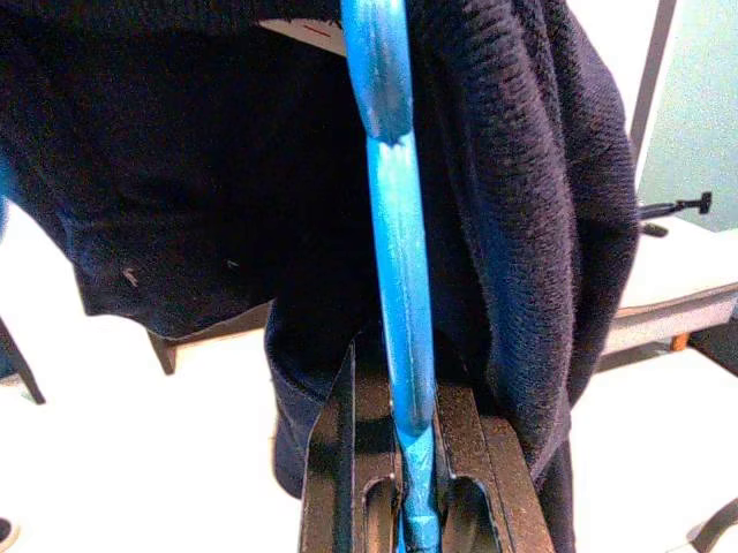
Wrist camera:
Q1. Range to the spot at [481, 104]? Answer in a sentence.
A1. In camera coordinates, the spot at [481, 104] has a depth of 2.4 inches.

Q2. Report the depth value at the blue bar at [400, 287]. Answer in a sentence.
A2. The estimated depth of the blue bar at [400, 287] from the camera is 2.3 inches.

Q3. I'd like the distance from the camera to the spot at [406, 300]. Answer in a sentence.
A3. The camera's distance to the spot at [406, 300] comes out to 2.3 inches.

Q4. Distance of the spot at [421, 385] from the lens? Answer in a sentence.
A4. From the look of it, the spot at [421, 385] is 2.6 inches from the camera.

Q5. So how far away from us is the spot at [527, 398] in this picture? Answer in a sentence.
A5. Measured from the camera, the spot at [527, 398] is 3.1 inches away.

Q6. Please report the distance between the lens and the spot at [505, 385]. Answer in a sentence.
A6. The camera sees the spot at [505, 385] at a depth of 3.1 inches.

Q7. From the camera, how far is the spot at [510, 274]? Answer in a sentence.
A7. The spot at [510, 274] appears at a camera distance of 2.8 inches.

